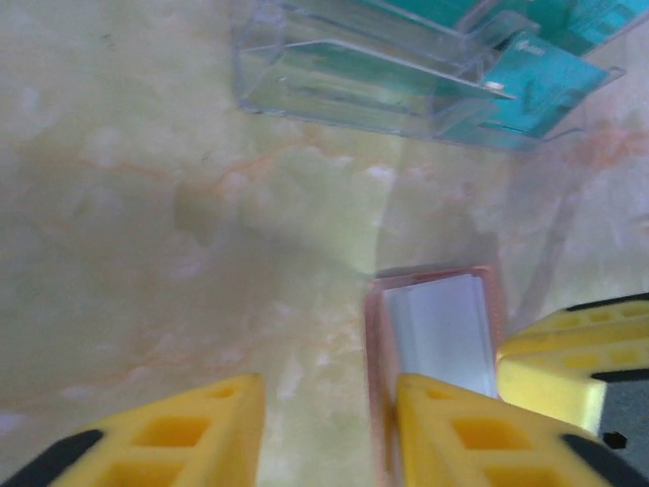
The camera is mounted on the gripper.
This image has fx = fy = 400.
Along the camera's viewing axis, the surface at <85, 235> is 109 mm out.
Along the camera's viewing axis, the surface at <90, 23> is 115 mm out.
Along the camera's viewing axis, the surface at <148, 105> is 122 mm out.
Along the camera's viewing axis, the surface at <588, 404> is 118 mm out.
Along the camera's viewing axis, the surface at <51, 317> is 102 mm out.
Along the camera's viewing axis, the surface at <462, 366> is 188 mm out.
